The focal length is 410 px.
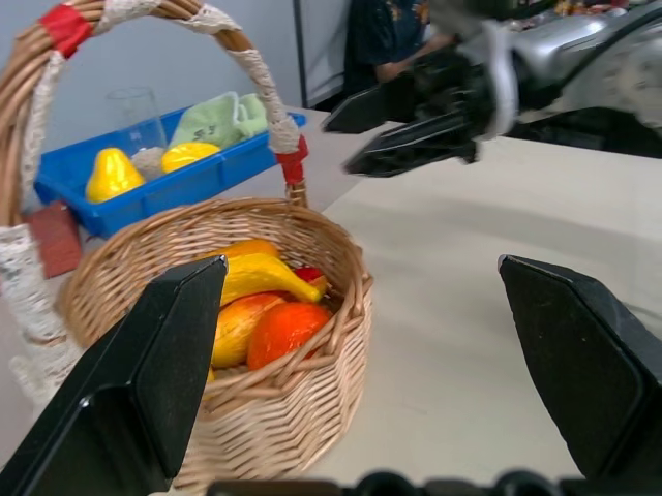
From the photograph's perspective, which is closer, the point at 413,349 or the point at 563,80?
the point at 563,80

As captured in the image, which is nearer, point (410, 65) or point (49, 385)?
point (49, 385)

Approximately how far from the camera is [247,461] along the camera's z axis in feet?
0.72

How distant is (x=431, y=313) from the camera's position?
14.05 inches

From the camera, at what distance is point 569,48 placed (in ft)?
0.82

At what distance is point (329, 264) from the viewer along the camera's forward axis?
314 mm

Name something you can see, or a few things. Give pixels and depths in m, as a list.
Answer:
- banana [264, 277]: 0.297 m
- basket [260, 412]: 0.203 m

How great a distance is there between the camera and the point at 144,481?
6.7 cm

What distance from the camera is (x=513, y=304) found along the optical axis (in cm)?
9.7

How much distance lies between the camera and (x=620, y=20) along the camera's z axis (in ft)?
0.81

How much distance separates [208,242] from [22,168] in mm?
189

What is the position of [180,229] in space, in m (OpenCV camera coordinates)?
(-0.119, -0.015, 0.324)

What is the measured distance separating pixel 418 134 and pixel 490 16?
0.271 feet

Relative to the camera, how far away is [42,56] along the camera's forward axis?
0.15m

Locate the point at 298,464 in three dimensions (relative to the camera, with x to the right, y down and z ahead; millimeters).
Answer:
(-19, 131, 245)

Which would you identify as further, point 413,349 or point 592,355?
point 413,349

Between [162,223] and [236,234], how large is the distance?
0.197 ft

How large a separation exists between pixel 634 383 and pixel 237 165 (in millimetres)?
543
